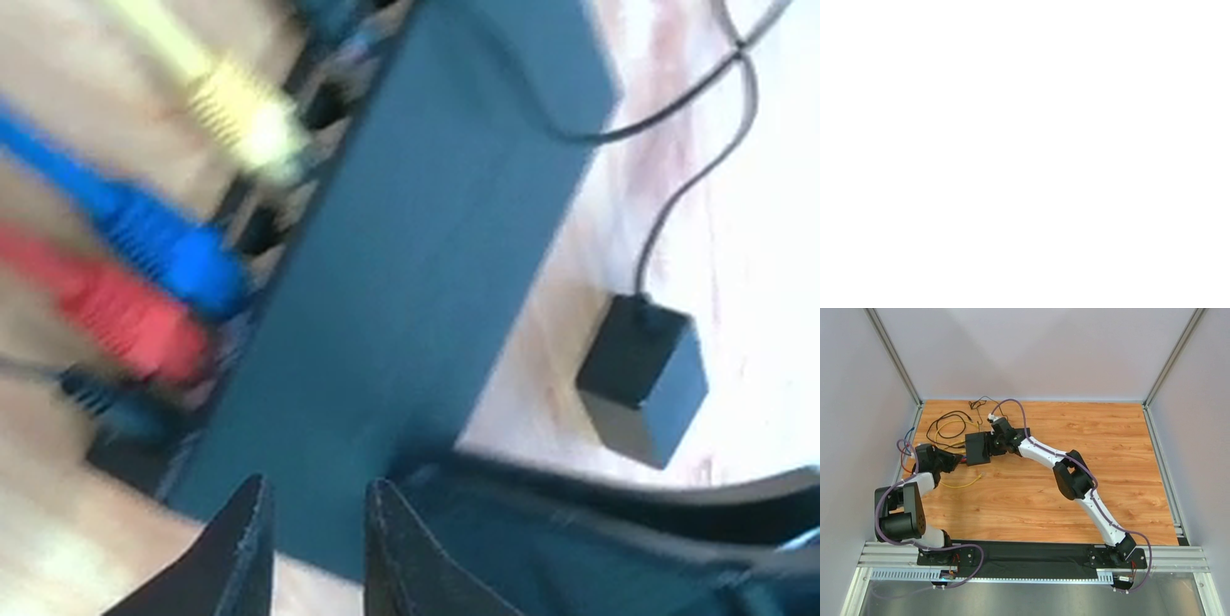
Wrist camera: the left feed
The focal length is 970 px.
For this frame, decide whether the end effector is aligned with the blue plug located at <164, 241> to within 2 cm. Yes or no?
no
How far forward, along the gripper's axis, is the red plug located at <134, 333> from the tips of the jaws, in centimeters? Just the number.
3.4
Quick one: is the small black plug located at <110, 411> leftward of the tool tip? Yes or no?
yes
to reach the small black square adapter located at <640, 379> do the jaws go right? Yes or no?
yes
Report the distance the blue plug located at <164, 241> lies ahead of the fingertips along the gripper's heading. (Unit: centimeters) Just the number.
4.6
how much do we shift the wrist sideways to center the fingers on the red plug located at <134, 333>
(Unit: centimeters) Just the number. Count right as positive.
-3.2
